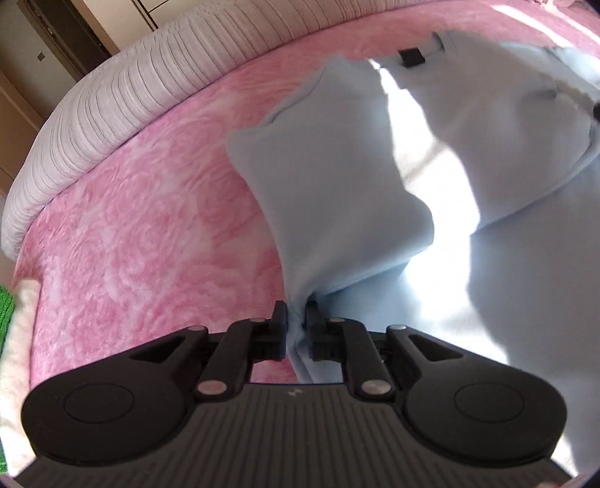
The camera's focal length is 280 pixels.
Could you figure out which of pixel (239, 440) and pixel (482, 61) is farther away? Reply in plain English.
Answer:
That's pixel (482, 61).
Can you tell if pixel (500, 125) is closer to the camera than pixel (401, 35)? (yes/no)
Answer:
yes
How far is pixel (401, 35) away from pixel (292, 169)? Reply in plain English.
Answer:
Around 318 mm.
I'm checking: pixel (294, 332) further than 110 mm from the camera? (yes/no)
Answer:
yes
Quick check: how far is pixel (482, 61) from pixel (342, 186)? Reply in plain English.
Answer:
approx 270 mm
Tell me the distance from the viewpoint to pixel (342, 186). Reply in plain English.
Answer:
I'd estimate 192 mm.
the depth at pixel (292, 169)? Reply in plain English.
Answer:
Around 214 mm.
